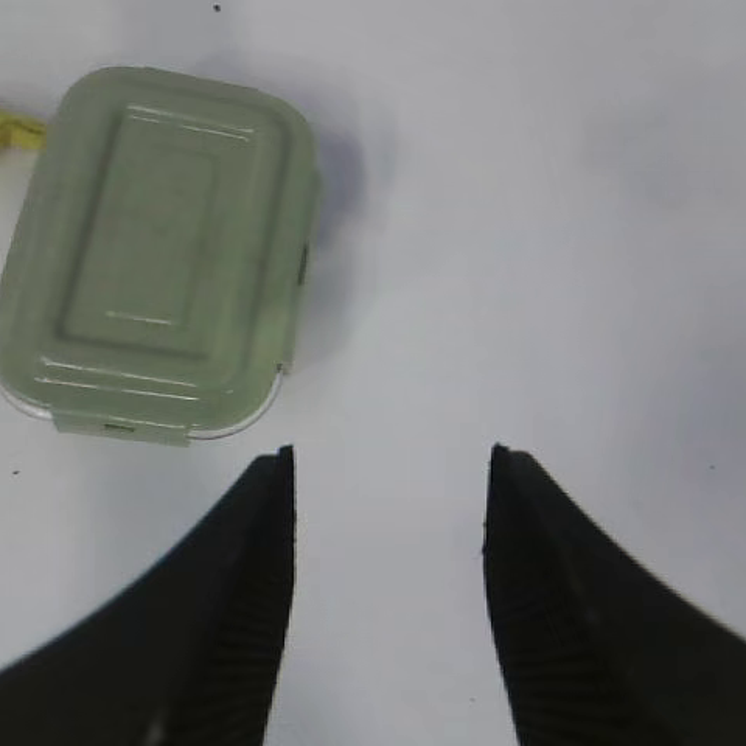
depth of the lunch box: 11.0 in.
object width the lunch box: 4.1 in.
est. length of the lunch box: 5.7 in.
